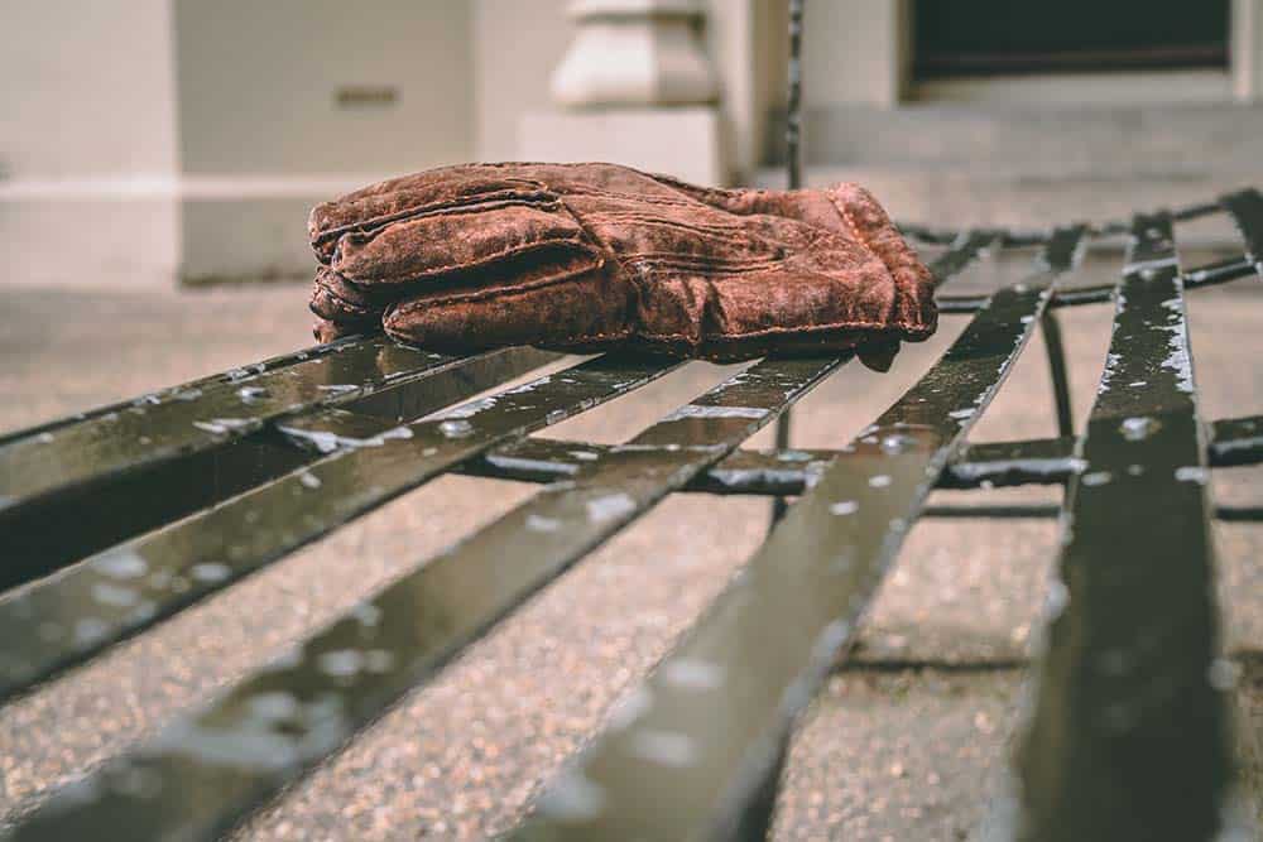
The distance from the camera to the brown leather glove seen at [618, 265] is 0.719 metres.
